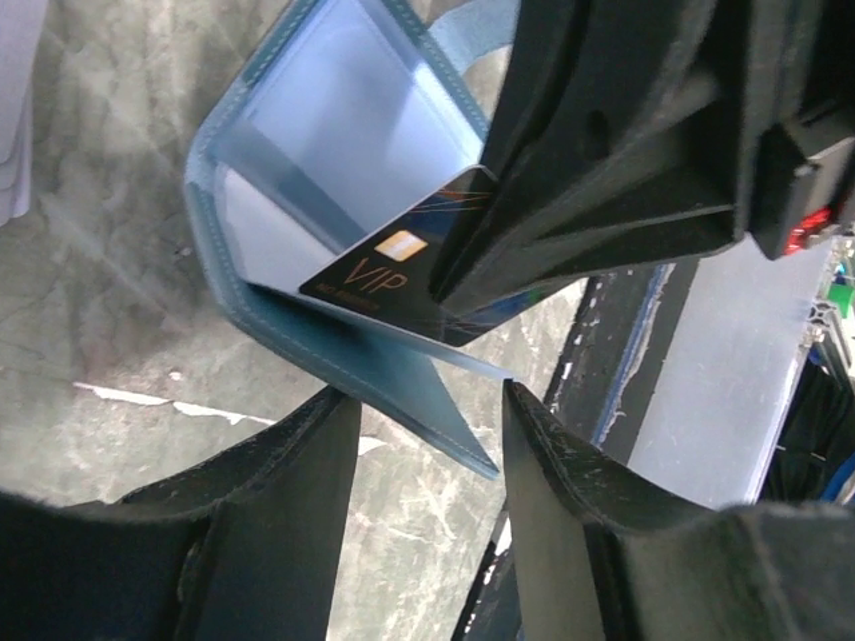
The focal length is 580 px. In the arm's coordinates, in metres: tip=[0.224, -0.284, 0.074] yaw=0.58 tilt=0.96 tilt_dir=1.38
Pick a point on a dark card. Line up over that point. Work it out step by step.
Dark card: pixel (390, 274)
Where the gripper would land: (428, 390)
Gap right in the picture ≈ -0.006 m
Gap up in the picture ≈ 0.030 m
Picture right, in the arm's axes = (cos(yaw), sin(yaw)) = (cos(0.58), sin(0.58)) = (0.836, 0.548)
Picture up, in the arm's axes = (-sin(yaw), cos(yaw)) = (-0.548, 0.836)
Move = gap right × picture right + gap up × picture up = -0.006 × (0.836, 0.548) + 0.030 × (-0.548, 0.836) = (-0.021, 0.022) m
Goal = tip + move = (0.224, -0.284) + (-0.021, 0.022) = (0.203, -0.262) m
Length of the move = √((-0.021)² + 0.022²) = 0.030 m
Already lined up (within 0.02 m)? 0.030 ≥ 0.02, so no
